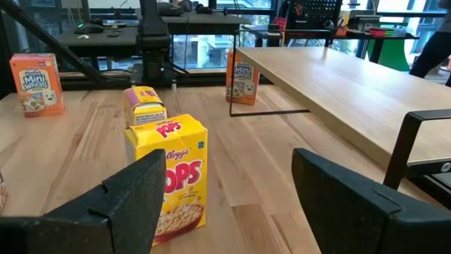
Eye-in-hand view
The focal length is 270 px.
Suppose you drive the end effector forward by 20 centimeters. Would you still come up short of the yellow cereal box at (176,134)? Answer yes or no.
No
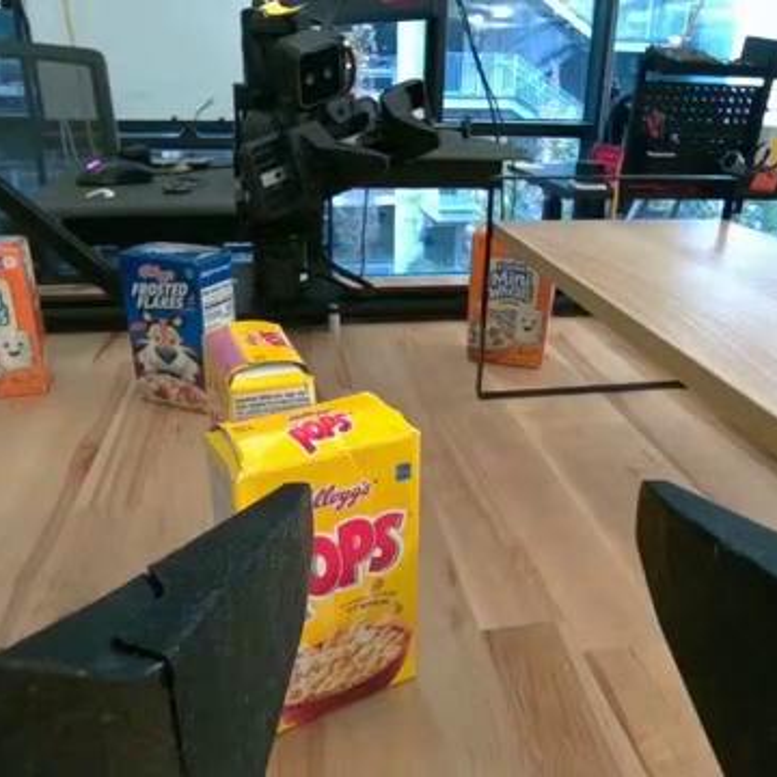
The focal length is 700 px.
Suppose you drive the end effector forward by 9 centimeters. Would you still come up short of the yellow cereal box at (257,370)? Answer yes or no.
Yes
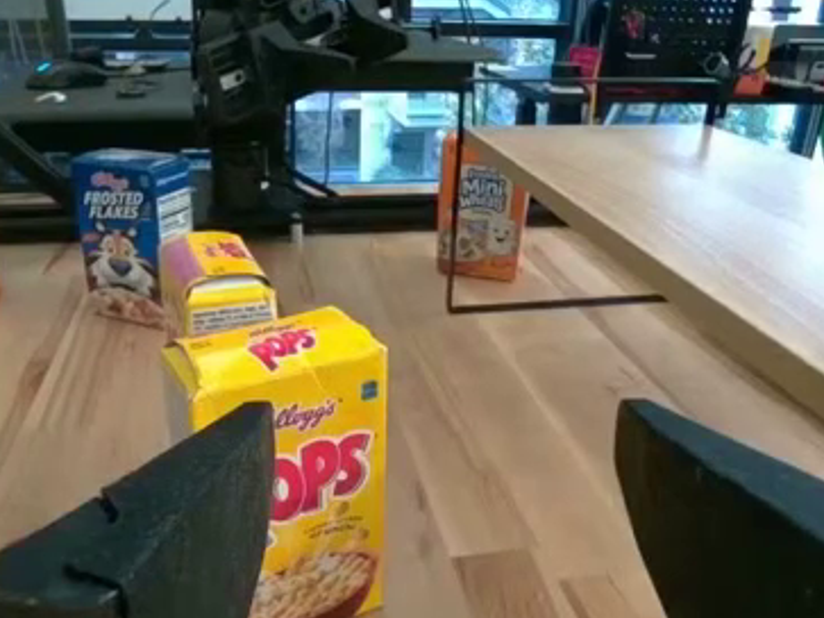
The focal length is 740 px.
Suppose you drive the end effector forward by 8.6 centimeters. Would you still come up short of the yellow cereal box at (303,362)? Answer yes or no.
Yes
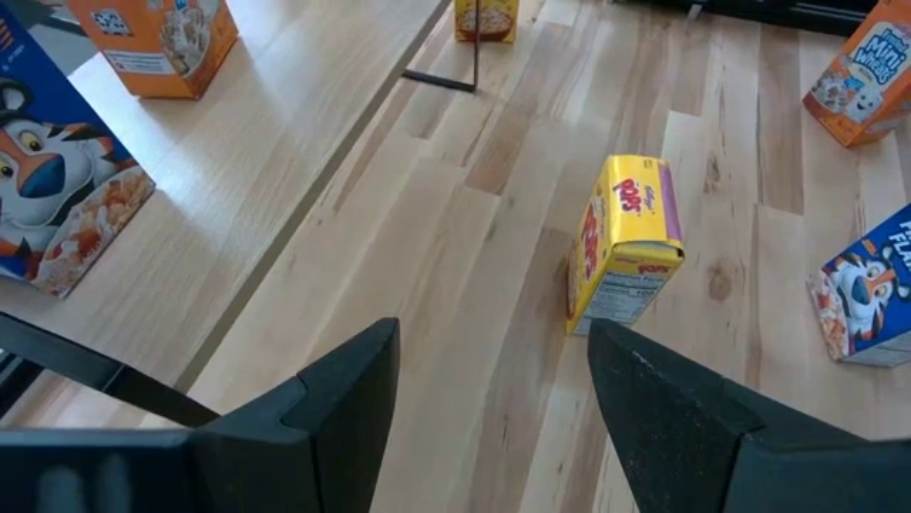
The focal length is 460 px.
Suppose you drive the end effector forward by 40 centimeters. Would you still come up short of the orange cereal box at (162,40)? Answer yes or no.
No
